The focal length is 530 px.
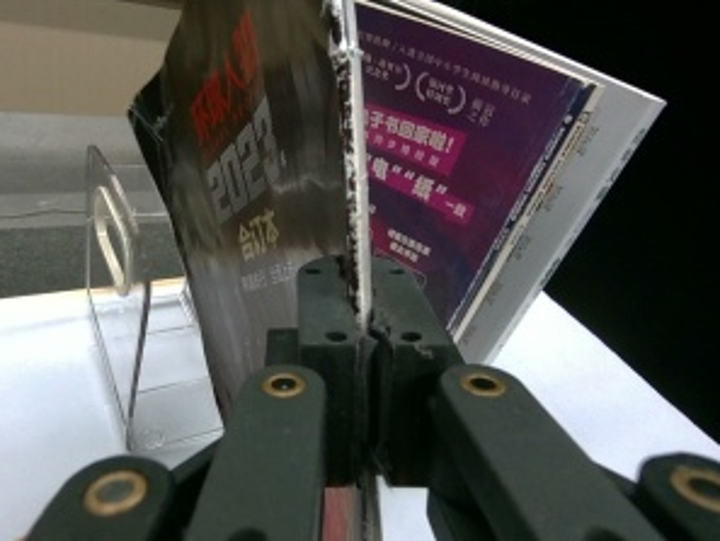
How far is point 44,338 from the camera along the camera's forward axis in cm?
36.4

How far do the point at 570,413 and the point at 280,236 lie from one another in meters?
0.406

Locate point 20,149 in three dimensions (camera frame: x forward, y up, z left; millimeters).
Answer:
(1777, 440, 1230)

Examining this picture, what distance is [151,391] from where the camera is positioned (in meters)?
0.353

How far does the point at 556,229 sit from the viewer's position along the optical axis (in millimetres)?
323

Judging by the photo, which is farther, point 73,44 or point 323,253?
point 73,44

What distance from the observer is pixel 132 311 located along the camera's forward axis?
26.6 centimetres

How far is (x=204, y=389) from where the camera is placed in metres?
0.370

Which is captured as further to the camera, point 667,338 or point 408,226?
point 667,338

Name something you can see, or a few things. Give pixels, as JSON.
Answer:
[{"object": "clear acrylic stand", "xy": [122, 272]}]

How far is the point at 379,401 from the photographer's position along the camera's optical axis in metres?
0.086

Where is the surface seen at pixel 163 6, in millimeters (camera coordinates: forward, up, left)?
(1343, 707, 525)

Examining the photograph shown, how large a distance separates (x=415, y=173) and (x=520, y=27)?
119.7cm

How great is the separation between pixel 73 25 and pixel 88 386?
127.1 centimetres

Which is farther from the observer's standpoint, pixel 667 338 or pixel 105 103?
pixel 105 103

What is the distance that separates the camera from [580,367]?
1.776 feet

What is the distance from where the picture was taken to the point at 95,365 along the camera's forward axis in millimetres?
360

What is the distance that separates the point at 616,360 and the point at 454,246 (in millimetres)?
377
